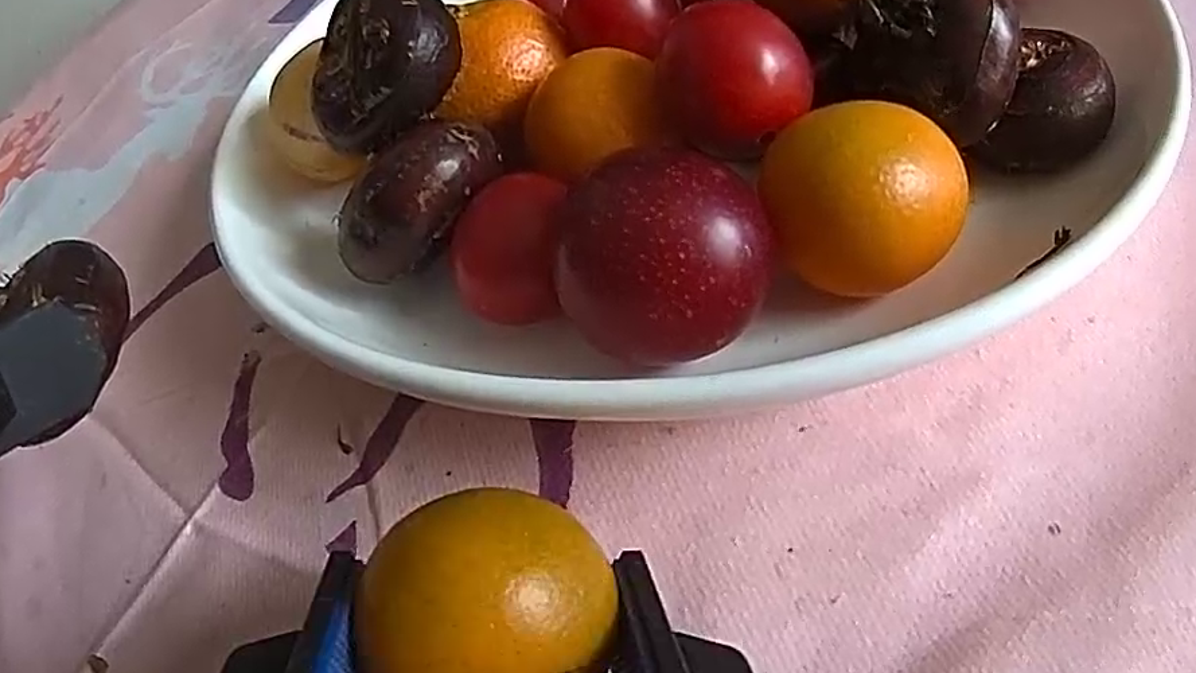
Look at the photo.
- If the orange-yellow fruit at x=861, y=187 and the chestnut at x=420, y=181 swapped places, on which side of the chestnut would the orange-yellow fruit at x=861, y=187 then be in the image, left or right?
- Left
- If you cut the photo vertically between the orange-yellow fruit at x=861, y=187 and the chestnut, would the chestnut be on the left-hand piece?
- Yes
